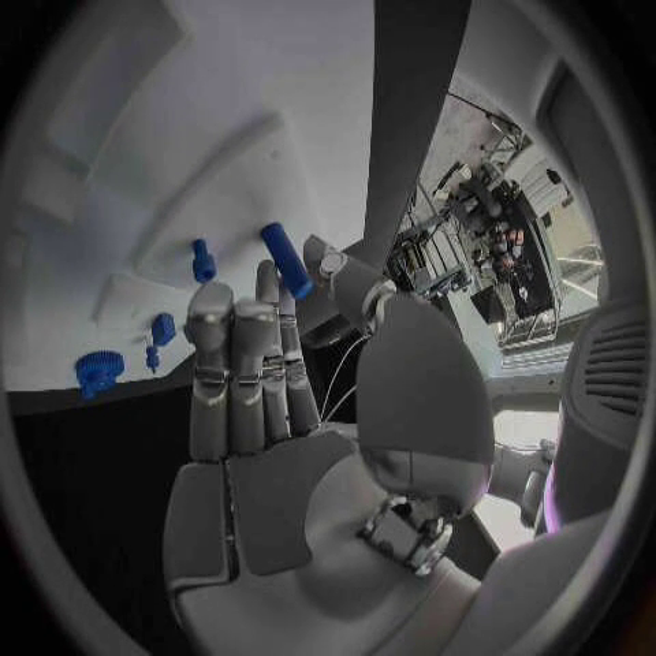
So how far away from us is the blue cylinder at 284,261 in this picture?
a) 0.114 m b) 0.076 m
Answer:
a
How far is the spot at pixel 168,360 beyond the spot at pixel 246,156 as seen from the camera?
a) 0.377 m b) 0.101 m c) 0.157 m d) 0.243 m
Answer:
c
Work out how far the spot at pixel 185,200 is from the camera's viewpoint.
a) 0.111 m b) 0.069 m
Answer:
b
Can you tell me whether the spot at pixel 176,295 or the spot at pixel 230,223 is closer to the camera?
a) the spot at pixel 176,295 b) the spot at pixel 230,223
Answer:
b
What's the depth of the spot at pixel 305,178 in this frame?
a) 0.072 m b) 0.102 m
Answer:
b
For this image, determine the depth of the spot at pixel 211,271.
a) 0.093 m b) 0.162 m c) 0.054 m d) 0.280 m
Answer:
a
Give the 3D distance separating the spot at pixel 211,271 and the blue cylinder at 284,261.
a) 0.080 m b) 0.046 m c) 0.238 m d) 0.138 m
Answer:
b
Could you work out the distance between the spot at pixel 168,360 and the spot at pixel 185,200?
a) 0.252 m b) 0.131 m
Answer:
a
